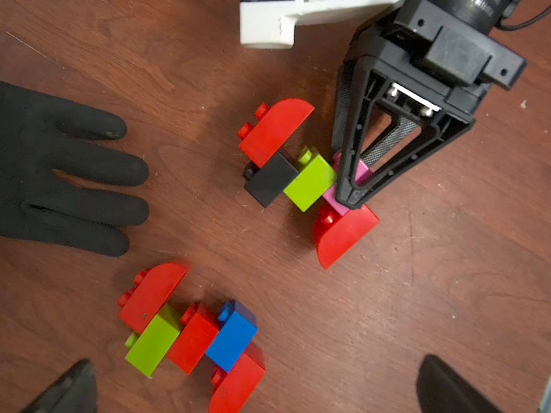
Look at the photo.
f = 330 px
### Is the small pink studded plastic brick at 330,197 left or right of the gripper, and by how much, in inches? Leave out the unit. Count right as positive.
1.8

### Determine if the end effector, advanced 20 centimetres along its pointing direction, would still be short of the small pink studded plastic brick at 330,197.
Nope.

